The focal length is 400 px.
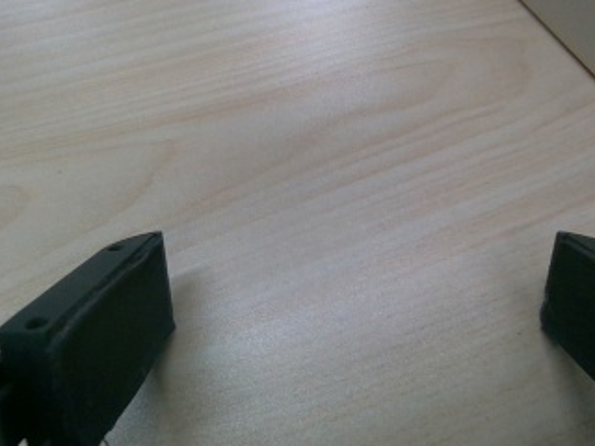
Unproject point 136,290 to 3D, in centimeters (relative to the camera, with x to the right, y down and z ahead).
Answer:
(-3.1, 1.3, 7.8)

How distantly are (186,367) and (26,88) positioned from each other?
15.2 centimetres

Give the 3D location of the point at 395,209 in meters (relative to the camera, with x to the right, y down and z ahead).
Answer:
(0.036, -0.005, 0.145)

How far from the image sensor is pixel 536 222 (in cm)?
14.0

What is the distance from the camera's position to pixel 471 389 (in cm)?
11.4

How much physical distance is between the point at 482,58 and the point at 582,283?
13.8 cm

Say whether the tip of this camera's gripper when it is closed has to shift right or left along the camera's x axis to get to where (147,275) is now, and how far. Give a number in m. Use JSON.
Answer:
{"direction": "left", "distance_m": 0.045}

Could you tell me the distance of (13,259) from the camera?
143 mm

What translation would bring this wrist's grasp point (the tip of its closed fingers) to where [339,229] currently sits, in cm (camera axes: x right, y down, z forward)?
(0.0, -0.4, 3.0)

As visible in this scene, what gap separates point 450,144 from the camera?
15.9cm

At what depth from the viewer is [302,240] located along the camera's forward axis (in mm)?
140

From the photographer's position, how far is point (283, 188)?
0.15 meters

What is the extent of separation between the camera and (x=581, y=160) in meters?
0.15

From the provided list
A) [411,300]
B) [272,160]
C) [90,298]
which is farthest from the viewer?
[272,160]

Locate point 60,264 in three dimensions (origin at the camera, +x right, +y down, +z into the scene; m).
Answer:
(-0.081, 0.014, 0.141)

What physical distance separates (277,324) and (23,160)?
0.408 feet

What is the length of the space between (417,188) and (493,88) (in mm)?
67

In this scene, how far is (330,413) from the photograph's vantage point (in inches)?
4.46

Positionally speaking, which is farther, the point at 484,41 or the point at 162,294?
the point at 484,41

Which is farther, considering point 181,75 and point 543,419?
point 181,75

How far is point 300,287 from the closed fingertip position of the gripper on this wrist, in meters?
0.03

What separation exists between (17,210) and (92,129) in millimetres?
43

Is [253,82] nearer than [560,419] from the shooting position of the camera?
No

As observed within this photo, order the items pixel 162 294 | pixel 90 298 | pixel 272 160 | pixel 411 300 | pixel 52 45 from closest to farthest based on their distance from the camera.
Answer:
pixel 90 298 → pixel 162 294 → pixel 411 300 → pixel 272 160 → pixel 52 45

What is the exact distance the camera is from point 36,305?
0.213ft

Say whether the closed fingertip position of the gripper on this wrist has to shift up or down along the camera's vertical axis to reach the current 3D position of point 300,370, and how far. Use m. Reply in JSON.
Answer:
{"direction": "down", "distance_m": 0.037}

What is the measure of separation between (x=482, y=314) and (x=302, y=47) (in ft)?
0.47
